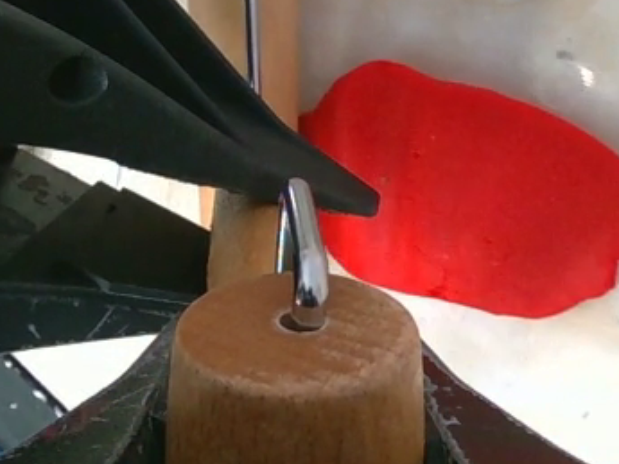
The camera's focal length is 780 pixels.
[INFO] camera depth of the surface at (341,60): 22.7 cm
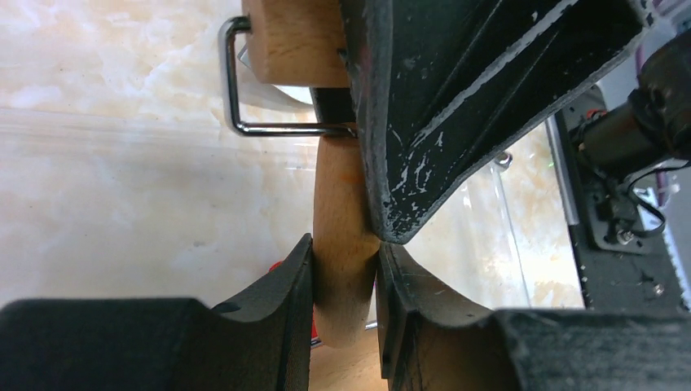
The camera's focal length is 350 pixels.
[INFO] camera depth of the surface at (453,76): 7.8 cm
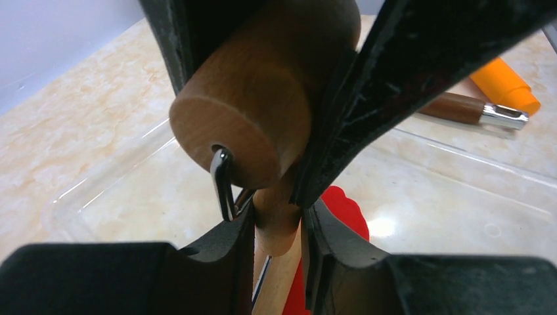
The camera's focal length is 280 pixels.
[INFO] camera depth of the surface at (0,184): 30.3 cm
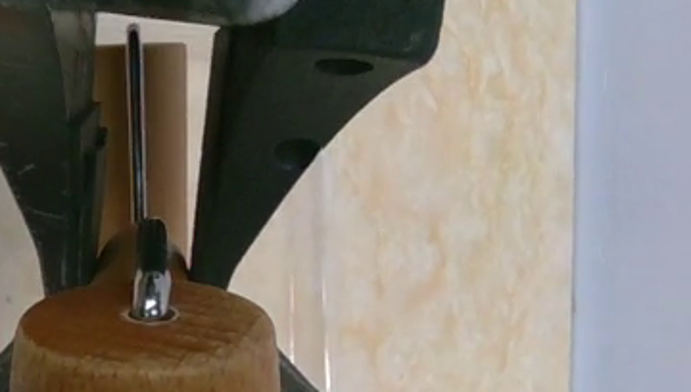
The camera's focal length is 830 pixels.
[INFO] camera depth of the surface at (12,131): 13.6 cm
